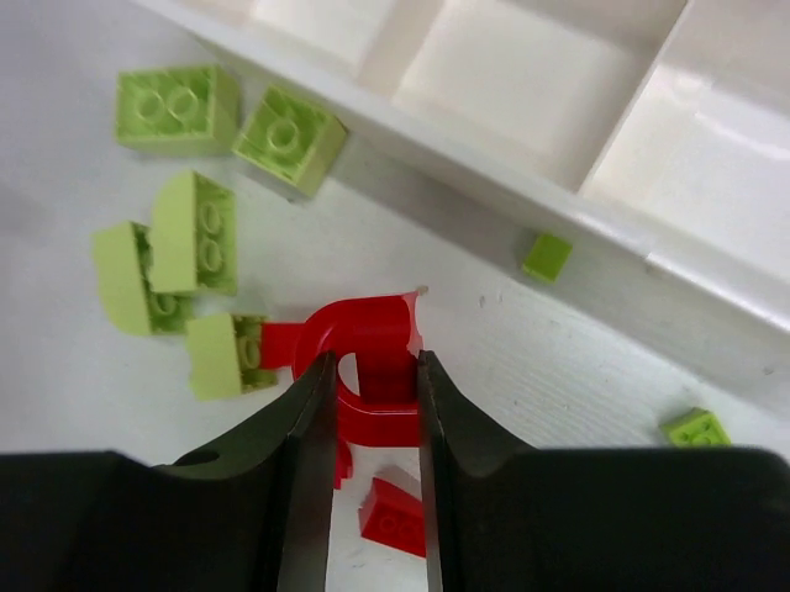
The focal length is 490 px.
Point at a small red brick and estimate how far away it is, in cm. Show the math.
Position in the image: (396, 512)
Edge pixels: (387, 545), (406, 492)
Size in pixels = sqrt((406 - 387)**2 + (545 - 492)**2) = 56 px
Real size ~ 2.0 cm
Depth = focal length * real size / size in pixels = 490 * 2.0 / 56 = 17.5 cm
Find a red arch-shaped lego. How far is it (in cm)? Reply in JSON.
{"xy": [369, 353], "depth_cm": 13.7}
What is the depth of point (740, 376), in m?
0.174
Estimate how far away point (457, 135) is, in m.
0.198
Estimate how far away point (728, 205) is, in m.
0.177
